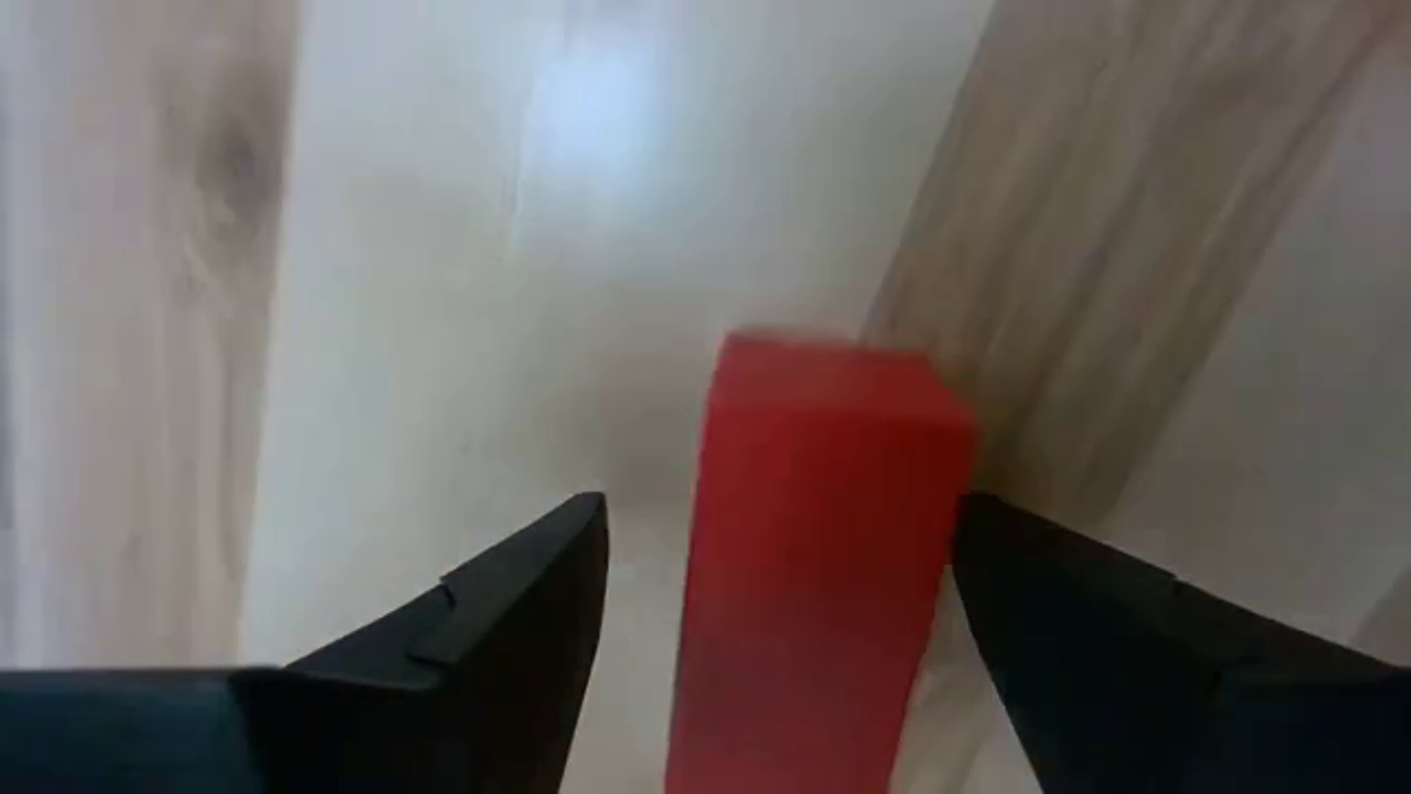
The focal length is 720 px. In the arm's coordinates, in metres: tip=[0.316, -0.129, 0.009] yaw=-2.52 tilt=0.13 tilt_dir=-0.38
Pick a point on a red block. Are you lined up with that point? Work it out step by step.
Red block: at (816, 554)
Where the gripper would land: (777, 529)
Gap right in the image ≈ 0.005 m
Gap up in the image ≈ 0.006 m, after correcting for the viewing angle (in raw pixels, the point is below the landing spot)
Image right, in the arm's axes = (cos(yaw), sin(yaw)) = (cos(-2.52), sin(-2.52)) = (-0.813, -0.582)
Image up, in the arm's axes = (-sin(yaw), cos(yaw)) = (0.582, -0.813)
Move = gap right × image right + gap up × image up = 0.005 × (-0.813, -0.582) + 0.006 × (0.582, -0.813) = (-0.001, -0.008) m
New position = tip + move = (0.316, -0.129) + (-0.001, -0.008) = (0.315, -0.137) m
Distance to move = √((-0.001)² + (-0.008)²) = 0.008 m
Lined up (within 0.02 m)? 0.008 < 0.02, so yes
